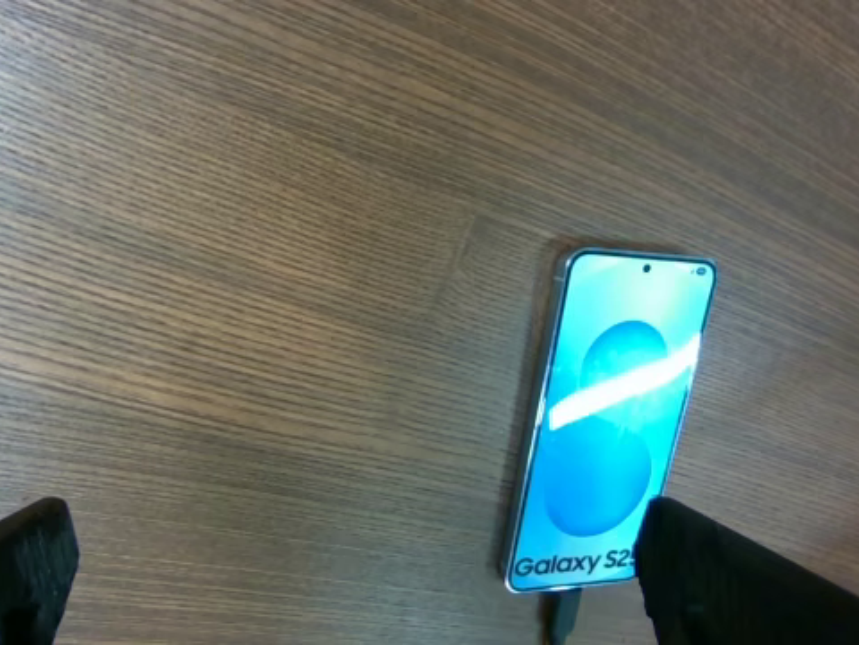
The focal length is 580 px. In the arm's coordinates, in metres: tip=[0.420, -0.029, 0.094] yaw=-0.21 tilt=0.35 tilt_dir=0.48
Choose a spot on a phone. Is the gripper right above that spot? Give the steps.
Phone: pixel (632, 310)
Where the gripper would land: (271, 351)
Offset right in the picture ~ 0.137 m
Offset up in the picture ~ 0.009 m
Picture right, in the arm's axes = (cos(yaw), sin(yaw)) = (cos(-0.21), sin(-0.21)) = (0.978, -0.208)
Picture up, in the arm's axes = (-sin(yaw), cos(yaw)) = (0.208, 0.978)
Move = offset right * picture right + offset up * picture up = 0.137 * (0.978, -0.208) + 0.009 * (0.208, 0.978) = (0.136, -0.020) m
Goal = tip + move = (0.420, -0.029) + (0.136, -0.020) = (0.556, -0.049) m
Length of the move = sqrt(0.136**2 + (-0.020)**2) = 0.137 m
Lined up (within 0.02 m)? 0.137 >= 0.02, so no
